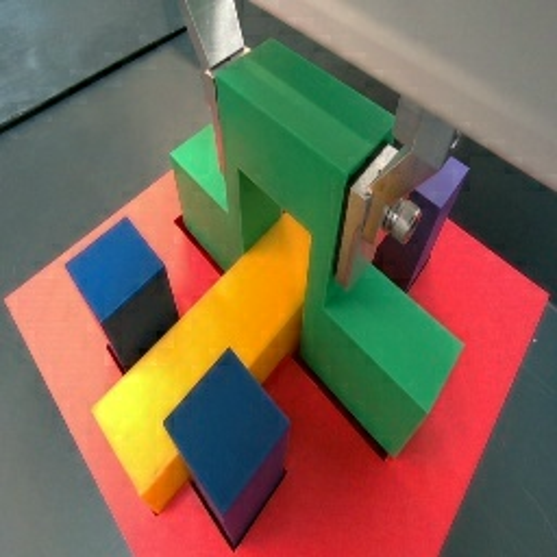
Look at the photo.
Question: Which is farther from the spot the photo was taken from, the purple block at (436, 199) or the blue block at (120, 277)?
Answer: purple block

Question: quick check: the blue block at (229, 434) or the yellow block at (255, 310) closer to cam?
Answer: blue block

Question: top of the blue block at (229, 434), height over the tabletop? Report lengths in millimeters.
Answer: 109

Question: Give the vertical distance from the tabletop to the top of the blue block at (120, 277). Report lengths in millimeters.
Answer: 109

